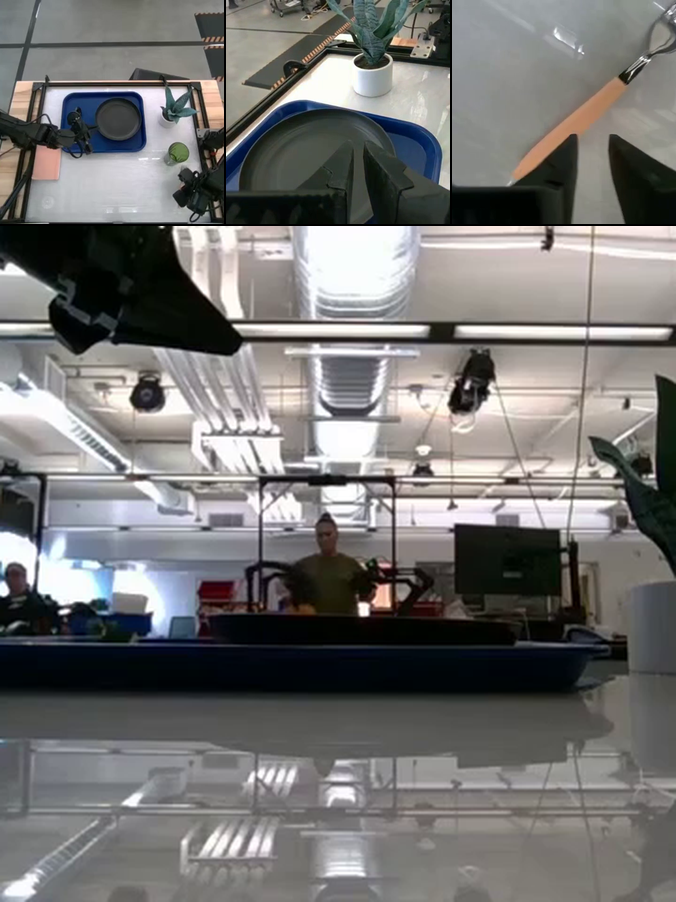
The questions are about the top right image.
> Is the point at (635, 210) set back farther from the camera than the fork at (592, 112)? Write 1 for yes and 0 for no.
0
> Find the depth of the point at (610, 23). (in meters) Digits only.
0.130
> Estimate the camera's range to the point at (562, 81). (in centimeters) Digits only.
15.0
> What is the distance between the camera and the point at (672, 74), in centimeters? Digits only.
13.4
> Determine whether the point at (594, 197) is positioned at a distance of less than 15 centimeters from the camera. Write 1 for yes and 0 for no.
0
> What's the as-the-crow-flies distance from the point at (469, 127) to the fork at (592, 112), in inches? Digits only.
4.2
